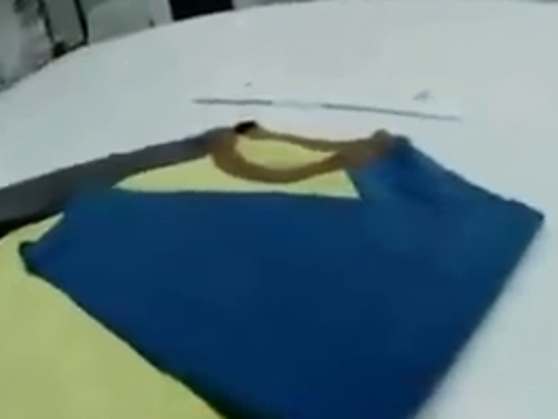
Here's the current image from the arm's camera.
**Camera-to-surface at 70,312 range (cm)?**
22.4 cm

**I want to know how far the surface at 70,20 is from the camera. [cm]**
485.9 cm

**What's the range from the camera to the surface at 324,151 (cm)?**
29.4 cm

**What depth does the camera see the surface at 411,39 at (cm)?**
52.0 cm

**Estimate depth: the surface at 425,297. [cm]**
16.5 cm

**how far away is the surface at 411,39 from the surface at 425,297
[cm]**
44.7 cm

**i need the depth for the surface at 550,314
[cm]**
14.6 cm

